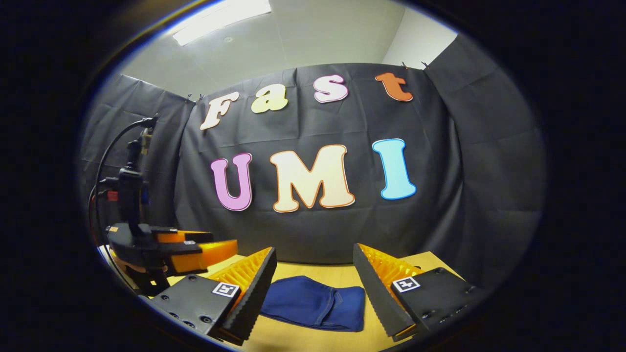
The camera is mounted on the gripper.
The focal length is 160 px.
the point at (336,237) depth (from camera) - 65.8 centimeters
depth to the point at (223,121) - 88.9 centimeters
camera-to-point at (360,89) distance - 73.1 centimeters
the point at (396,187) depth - 61.0 centimeters
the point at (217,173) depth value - 81.1 centimeters
